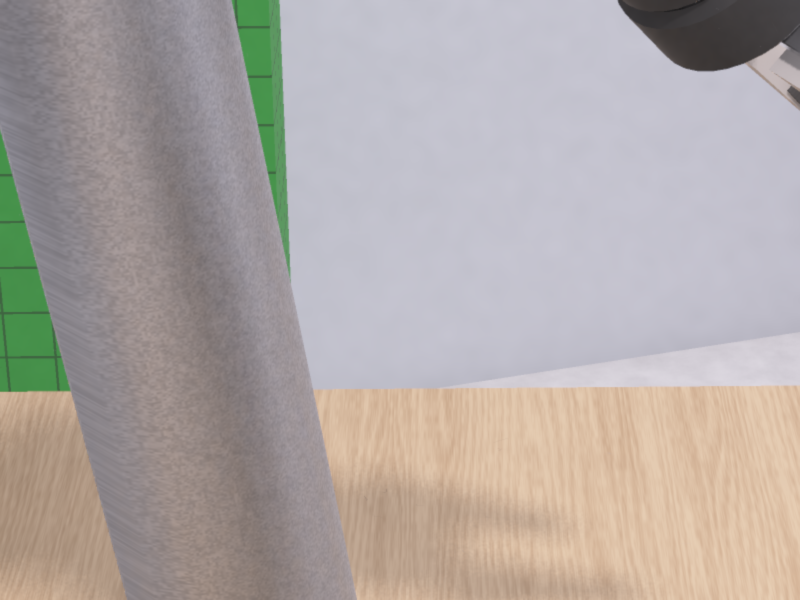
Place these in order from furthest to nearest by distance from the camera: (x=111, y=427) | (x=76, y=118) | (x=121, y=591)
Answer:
(x=121, y=591) → (x=111, y=427) → (x=76, y=118)

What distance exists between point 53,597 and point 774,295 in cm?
233.0

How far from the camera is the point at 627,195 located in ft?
11.379

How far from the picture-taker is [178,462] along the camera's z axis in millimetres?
834

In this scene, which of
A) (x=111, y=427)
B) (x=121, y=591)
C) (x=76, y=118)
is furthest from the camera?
(x=121, y=591)

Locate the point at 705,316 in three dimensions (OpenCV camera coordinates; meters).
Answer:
(0.435, 0.023, 3.588)

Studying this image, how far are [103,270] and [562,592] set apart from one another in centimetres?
64.9

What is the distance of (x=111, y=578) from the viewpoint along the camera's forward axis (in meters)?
1.418

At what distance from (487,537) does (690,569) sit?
11.9 centimetres

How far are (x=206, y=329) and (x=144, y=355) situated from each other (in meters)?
0.022

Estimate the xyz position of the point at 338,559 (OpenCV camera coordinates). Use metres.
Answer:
(-0.022, 0.092, 0.893)

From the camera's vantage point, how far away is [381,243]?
3389mm

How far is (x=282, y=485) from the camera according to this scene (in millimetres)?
852

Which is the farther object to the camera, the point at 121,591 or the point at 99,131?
the point at 121,591

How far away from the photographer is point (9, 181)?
2.376 metres

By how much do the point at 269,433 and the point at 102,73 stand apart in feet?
0.479

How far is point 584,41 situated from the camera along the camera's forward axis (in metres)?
3.352

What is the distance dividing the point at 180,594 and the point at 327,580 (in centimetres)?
5.4

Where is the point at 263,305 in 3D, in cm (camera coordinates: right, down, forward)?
(-4.5, 0.2, 82.4)

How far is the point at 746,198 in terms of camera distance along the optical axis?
3526mm

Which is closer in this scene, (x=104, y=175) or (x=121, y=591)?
(x=104, y=175)

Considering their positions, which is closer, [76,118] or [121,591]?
[76,118]

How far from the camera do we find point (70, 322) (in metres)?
0.820
